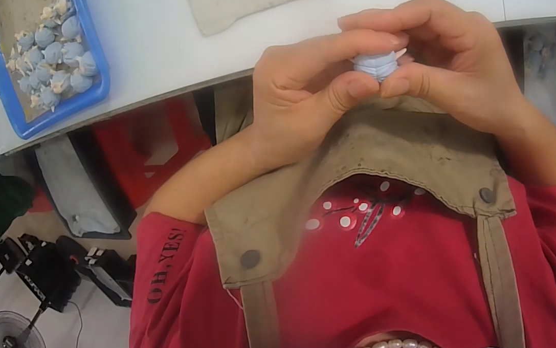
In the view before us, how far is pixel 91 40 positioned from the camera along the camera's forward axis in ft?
0.87

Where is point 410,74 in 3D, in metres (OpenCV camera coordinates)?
(0.076, -0.056, 0.162)

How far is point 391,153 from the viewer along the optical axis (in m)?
0.19

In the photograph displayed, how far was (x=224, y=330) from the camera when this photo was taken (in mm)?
185

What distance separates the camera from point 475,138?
0.790ft

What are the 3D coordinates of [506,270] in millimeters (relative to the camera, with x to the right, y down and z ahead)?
(140, 67, 152)

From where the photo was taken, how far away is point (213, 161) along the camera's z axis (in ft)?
0.90

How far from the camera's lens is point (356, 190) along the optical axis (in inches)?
8.69

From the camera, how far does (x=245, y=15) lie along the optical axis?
247 mm

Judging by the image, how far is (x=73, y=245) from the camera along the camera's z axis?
7.046ft

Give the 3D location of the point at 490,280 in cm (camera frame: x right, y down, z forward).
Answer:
(13.0, 7.3, 15.6)

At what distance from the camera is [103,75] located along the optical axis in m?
0.28
